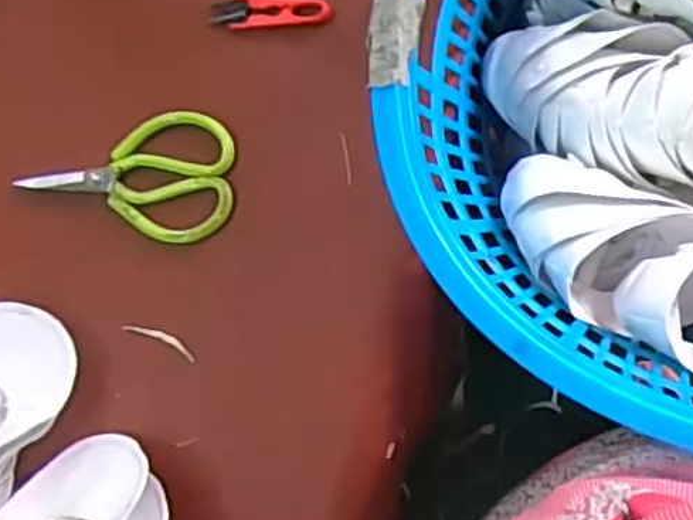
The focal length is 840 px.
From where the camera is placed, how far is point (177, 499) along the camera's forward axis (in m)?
0.684

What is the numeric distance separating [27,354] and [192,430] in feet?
0.442

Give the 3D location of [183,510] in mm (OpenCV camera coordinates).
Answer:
(-121, 193, 686)

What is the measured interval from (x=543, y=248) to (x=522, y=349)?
109 mm

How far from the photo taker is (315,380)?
667 millimetres

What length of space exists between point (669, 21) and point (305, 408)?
40.8 cm

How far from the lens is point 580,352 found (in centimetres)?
53.3

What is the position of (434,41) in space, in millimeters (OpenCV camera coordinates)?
(61, -151, 577)

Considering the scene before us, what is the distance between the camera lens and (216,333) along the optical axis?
682 millimetres

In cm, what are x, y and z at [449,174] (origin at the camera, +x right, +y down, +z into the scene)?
(7.4, -6.0, 58.8)

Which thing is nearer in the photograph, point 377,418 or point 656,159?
point 656,159

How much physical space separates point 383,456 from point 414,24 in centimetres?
31.8

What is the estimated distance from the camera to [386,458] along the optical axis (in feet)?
2.109

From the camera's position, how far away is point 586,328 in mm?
587

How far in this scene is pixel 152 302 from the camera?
2.262 ft

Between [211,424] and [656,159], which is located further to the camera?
[211,424]

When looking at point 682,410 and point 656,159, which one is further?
point 656,159

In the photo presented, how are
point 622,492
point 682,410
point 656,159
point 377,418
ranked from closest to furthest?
point 622,492 → point 682,410 → point 656,159 → point 377,418

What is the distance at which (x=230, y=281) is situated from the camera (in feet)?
2.228

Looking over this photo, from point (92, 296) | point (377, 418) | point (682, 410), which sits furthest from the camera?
point (92, 296)

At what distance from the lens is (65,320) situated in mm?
715

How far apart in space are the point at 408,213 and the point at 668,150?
19.6 centimetres

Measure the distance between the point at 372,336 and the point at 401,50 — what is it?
230mm
